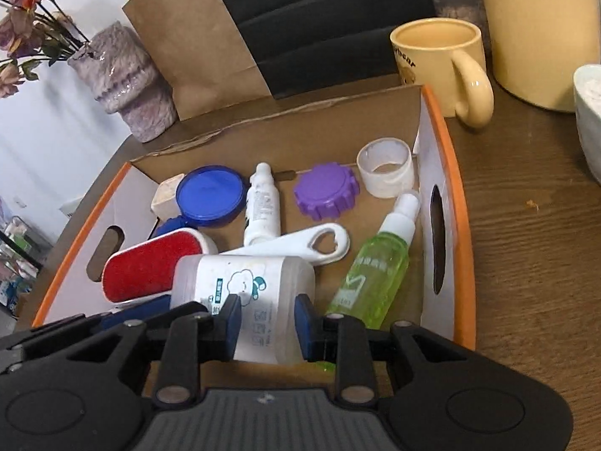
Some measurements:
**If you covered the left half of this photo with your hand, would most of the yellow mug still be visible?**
yes

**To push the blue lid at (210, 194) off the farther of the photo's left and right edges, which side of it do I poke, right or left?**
left

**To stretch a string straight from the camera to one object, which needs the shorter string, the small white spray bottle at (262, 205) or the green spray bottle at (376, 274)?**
the green spray bottle

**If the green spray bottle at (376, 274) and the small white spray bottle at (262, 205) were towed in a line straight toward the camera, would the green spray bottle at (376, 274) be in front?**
yes

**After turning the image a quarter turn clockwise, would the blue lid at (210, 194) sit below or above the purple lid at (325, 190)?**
above

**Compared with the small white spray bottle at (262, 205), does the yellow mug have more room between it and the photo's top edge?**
no

